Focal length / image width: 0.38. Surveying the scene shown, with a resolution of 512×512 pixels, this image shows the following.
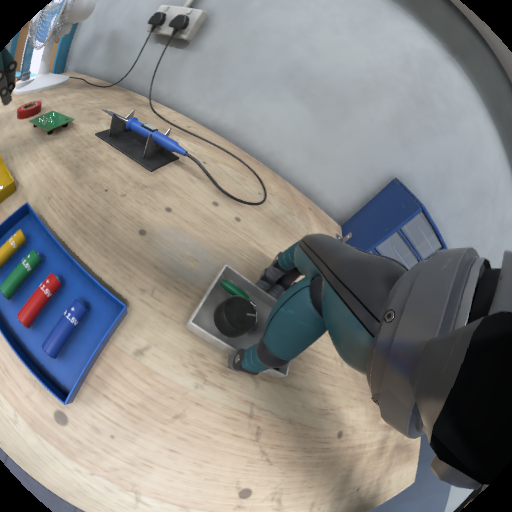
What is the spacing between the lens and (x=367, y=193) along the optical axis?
413mm

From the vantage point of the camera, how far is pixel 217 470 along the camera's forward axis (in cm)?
8.7

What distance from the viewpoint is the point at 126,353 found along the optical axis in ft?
0.371

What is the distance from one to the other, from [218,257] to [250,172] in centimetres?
23.9

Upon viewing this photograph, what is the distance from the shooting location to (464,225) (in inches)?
13.35

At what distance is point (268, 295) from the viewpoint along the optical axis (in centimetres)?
20.0

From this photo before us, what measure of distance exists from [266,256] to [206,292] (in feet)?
0.356

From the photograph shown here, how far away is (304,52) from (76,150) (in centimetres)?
45.8

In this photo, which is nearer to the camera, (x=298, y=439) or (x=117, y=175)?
(x=298, y=439)

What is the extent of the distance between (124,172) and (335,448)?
433 mm

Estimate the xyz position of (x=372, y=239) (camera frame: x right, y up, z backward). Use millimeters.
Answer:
(227, 32, -337)

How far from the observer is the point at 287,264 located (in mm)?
164

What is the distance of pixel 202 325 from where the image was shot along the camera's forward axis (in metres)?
0.159

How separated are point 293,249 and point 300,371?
0.136 meters

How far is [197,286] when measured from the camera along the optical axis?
0.594ft

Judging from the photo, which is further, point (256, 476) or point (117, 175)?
point (117, 175)

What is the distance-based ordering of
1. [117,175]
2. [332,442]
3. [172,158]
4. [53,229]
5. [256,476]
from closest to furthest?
[256,476], [53,229], [332,442], [117,175], [172,158]

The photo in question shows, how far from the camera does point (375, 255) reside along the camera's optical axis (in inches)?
2.98

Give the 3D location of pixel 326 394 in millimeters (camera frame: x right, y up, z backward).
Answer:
(83, -163, -181)

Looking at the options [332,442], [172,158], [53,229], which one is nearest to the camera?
[53,229]

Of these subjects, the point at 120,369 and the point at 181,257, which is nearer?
the point at 120,369

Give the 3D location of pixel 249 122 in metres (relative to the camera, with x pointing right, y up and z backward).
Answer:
(-0.015, 0.311, -0.387)

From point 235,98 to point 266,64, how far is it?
111 millimetres
